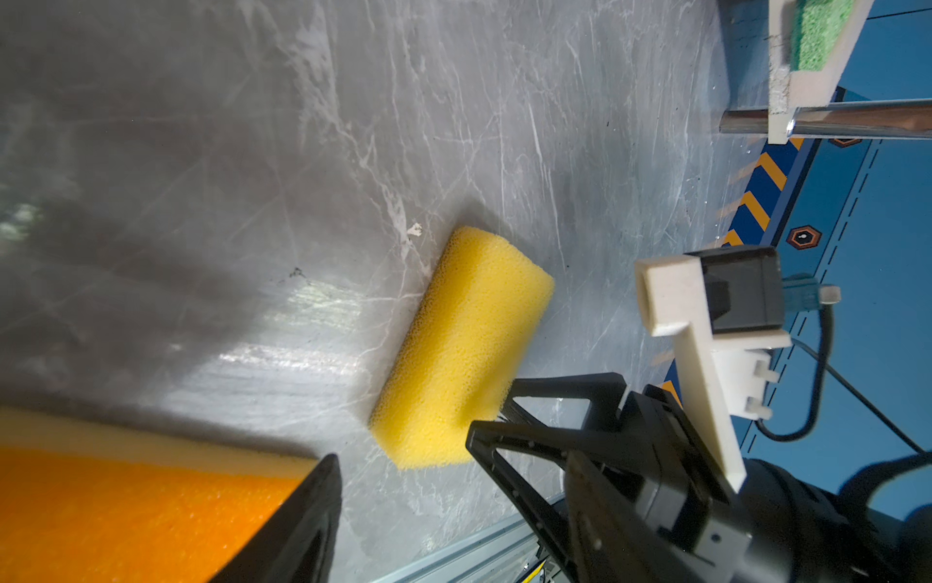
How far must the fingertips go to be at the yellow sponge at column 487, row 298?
Approximately 0.080 m
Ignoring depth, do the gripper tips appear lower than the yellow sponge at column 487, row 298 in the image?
Yes
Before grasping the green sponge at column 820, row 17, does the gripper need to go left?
No
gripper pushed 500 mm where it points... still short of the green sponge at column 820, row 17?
No
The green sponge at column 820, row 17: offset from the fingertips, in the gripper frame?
Right 0.256 m, up 0.141 m, forward 0.213 m
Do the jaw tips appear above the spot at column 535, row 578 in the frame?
Yes
